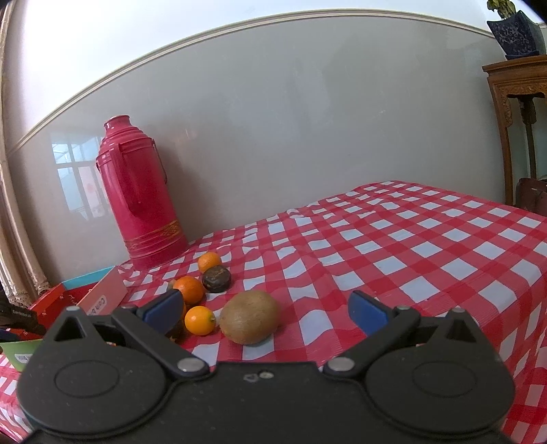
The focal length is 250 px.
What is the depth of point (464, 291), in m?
0.177
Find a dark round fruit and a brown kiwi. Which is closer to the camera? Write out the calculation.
Dark round fruit: at (216, 278), depth ≈ 33.9 cm
Brown kiwi: at (250, 322), depth ≈ 20.6 cm
Comparison: 20.6 < 33.9
Closer to the camera: brown kiwi
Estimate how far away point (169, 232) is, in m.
0.546
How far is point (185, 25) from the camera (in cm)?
52.9
